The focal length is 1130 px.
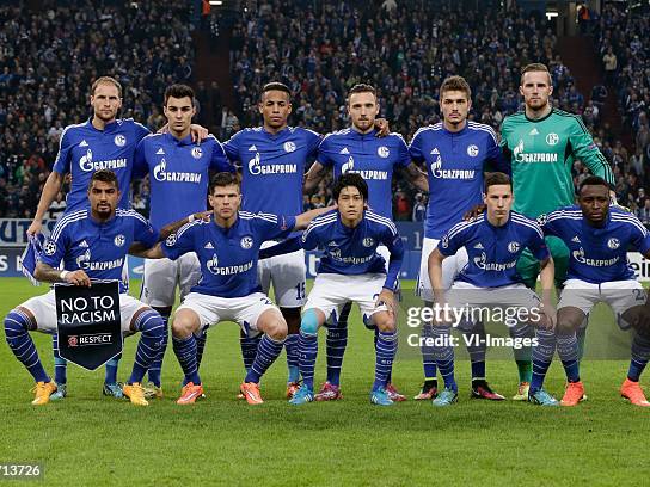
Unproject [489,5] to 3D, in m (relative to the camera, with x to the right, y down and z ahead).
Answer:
(5.29, -7.67, 36.33)

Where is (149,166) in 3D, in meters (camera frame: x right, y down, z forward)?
(-1.37, -0.60, 8.84)

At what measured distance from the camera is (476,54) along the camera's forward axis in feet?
108

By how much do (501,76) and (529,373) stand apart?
2384cm

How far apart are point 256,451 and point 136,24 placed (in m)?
27.9

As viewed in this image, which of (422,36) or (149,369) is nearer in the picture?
(149,369)

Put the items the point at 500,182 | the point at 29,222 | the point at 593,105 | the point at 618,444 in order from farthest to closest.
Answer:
1. the point at 593,105
2. the point at 29,222
3. the point at 500,182
4. the point at 618,444

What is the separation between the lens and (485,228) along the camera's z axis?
8.29 m

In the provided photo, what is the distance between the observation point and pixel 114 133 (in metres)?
8.92

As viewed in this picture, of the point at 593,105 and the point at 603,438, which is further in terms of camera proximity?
the point at 593,105

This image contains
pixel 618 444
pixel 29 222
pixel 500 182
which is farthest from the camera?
pixel 29 222

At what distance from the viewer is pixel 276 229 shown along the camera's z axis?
28.0 feet

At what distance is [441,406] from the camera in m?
8.13

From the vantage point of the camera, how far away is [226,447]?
651cm

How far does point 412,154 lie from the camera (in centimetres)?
905

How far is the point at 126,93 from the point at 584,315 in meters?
23.1

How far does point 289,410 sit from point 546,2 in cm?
3217

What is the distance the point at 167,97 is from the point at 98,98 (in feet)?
1.75

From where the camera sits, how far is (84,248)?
8.34 meters

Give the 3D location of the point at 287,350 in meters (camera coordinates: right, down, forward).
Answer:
(-0.31, 0.87, 9.20)

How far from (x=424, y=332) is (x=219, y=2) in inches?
1125

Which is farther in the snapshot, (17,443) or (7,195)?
(7,195)

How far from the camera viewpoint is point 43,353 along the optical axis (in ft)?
39.4
